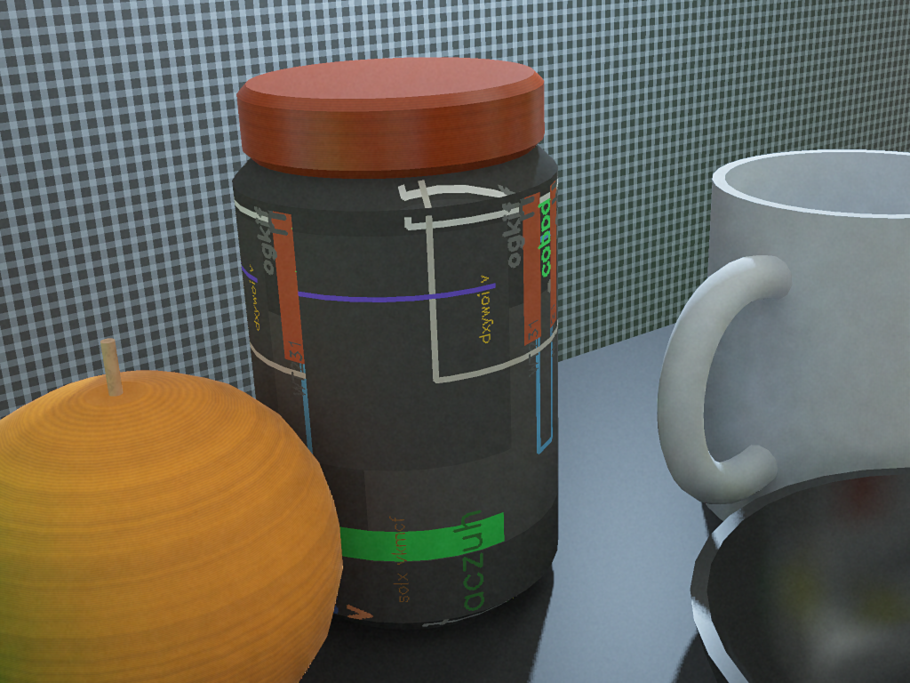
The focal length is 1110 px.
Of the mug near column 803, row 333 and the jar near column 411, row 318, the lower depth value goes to the jar.
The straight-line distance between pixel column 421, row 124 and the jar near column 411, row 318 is 1.5 in.
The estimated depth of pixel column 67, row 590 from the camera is 6.9 in.
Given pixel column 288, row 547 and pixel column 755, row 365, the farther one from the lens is pixel column 755, row 365.
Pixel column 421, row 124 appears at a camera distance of 8.1 in.
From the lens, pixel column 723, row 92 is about 33.5 in away.
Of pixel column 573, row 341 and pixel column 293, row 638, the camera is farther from pixel column 573, row 341.
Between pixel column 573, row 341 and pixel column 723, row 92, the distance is 8.9 in.
